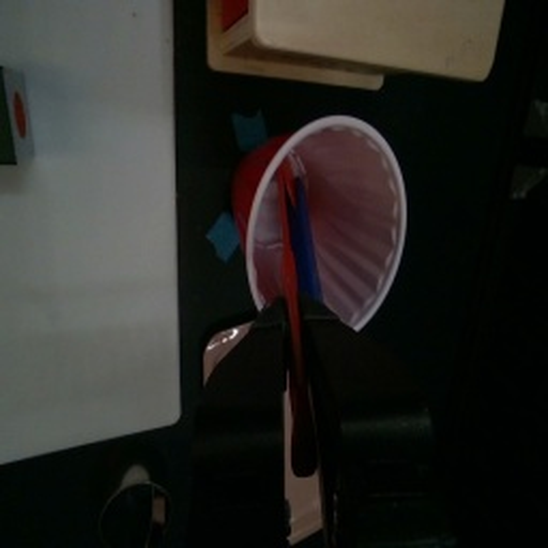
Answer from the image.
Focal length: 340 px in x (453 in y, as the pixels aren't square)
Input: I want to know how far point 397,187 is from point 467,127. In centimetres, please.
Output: 22.4
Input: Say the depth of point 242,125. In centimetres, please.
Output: 26.5
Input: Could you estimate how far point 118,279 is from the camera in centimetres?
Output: 25.9
